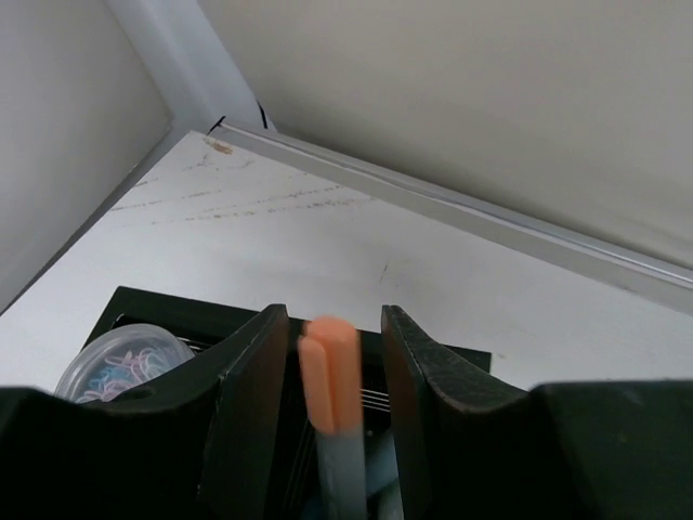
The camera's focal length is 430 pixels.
How far is the point at [674, 341] from where the picture was taken?
Answer: ~28.8 cm
What's the distance between the point at [674, 341] and the point at [107, 100]?
Answer: ~59.0 cm
What depth does the camera see the point at [301, 91] at?
Answer: ~44.6 cm
camera to the point at [80, 78] distance pls
Answer: ~44.9 cm
what depth is the point at [107, 100] at
Answer: ~48.2 cm
Report the depth value at the point at [384, 256].
Answer: ~35.8 cm
Please tell me the depth of the point at [559, 251] as seen from the camera.
Answer: ~34.3 cm
